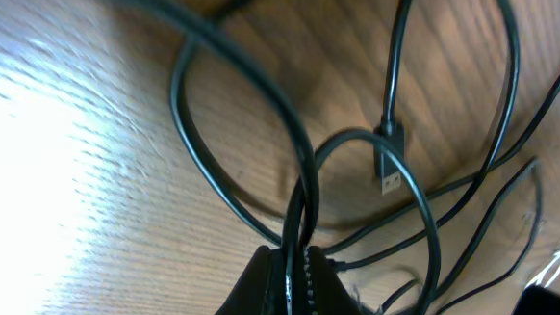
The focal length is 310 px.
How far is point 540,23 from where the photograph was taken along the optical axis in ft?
0.514

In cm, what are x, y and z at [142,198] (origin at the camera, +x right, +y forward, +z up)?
(-5.2, 12.0, -1.6)

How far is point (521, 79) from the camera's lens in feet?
0.576

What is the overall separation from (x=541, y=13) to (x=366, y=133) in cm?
11.2

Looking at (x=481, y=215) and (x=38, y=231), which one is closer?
(x=38, y=231)

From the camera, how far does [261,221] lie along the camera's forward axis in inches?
5.99

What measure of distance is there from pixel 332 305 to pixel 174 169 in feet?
0.262

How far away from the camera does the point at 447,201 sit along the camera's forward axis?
218 mm

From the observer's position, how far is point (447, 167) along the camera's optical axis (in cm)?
19.4

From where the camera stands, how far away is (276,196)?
0.147 meters

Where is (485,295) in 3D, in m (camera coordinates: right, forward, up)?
(0.265, 0.392, -0.177)

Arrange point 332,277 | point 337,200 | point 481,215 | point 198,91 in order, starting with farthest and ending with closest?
point 481,215 > point 337,200 > point 198,91 > point 332,277

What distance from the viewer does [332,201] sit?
0.166 metres

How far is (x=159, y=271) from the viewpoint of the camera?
14.3 centimetres

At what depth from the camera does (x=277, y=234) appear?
0.531ft

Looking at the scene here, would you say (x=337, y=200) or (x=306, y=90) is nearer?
(x=306, y=90)

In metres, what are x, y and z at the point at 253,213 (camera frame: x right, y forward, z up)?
(-0.012, 0.147, -0.026)

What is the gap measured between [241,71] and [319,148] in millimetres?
52

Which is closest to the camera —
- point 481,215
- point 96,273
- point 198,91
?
point 198,91

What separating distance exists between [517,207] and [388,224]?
16.5 cm

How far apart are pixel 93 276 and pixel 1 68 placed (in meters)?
0.087

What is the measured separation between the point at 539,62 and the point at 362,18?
134mm

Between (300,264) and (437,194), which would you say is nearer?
(300,264)
